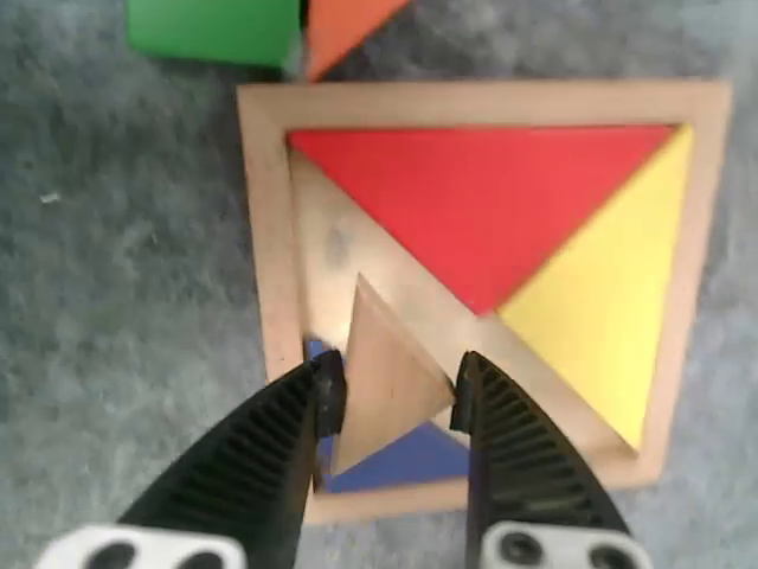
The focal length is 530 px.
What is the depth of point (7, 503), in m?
0.151
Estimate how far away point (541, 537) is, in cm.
7.4
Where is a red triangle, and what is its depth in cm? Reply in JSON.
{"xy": [482, 202], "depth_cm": 13.4}
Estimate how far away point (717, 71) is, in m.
0.141
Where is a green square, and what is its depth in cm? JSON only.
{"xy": [256, 32], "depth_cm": 11.2}
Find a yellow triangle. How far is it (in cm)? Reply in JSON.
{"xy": [588, 313], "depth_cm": 14.9}
